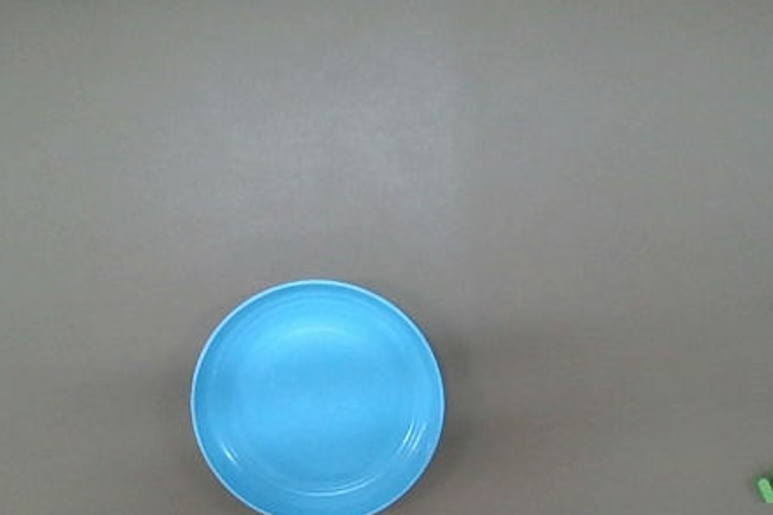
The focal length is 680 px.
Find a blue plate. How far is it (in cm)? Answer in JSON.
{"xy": [318, 388], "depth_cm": 54.8}
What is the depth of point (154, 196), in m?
0.529
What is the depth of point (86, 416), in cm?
55.9
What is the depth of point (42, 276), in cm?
54.0
